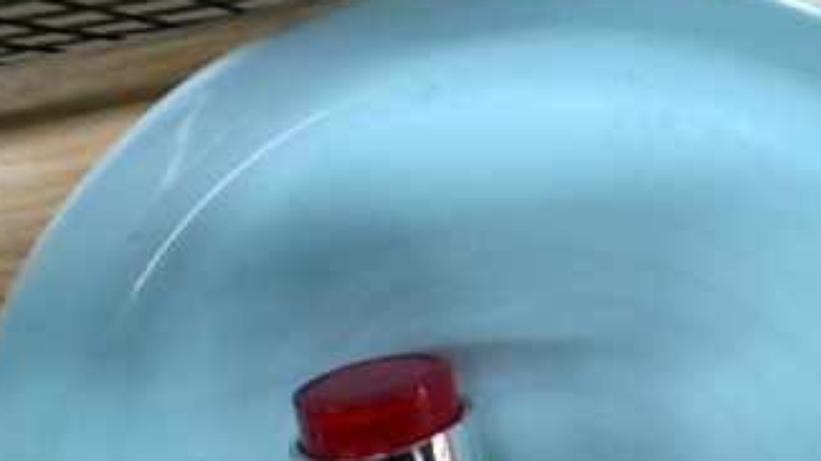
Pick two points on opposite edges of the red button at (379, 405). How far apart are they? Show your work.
Physical size ≈ 2.2 cm
Endpoints: (300, 422), (457, 390)
Size in the image = √((457 - 300)² + (422 - 390)²) = 160 px
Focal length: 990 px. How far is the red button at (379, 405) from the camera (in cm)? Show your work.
Depth = focal length · physical size / size in the image = 990 · 2.2 / 160 = 13.6 cm
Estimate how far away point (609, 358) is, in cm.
15.4
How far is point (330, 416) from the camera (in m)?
0.135
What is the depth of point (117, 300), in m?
0.154
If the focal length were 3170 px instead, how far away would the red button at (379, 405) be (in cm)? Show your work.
Depth = focal length · physical size / size in the image = 3170 · 2.2 / 160 = 43.6 cm
